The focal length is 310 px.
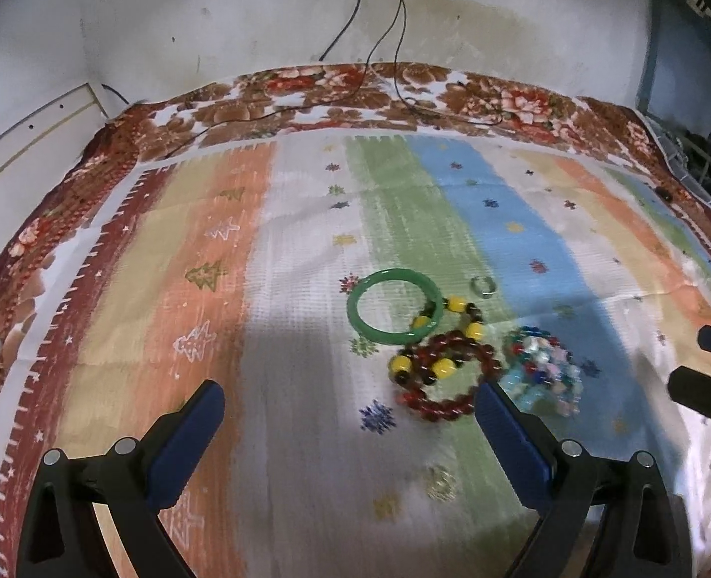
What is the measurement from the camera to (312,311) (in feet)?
0.782

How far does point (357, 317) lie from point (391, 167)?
268 millimetres

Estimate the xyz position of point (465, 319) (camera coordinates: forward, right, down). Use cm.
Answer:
(23.7, 8.9, 2.4)

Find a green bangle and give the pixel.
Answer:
(396, 307)

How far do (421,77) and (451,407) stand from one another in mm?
863

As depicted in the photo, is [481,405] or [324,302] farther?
[324,302]

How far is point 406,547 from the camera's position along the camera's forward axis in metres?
0.124

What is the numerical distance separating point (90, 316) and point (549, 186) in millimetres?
647

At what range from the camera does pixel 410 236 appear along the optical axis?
0.305 meters

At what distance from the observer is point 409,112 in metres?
0.617

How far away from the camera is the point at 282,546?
12.1cm

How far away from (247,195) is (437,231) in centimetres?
23.5

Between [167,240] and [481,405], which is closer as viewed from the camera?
[481,405]

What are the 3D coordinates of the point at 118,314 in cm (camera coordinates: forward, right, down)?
(23.2, -22.9, 2.3)

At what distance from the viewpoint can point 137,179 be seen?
433 mm

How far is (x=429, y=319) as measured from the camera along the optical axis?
228 mm

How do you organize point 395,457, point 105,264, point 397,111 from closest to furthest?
point 395,457 → point 105,264 → point 397,111

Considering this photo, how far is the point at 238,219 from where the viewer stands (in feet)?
1.062
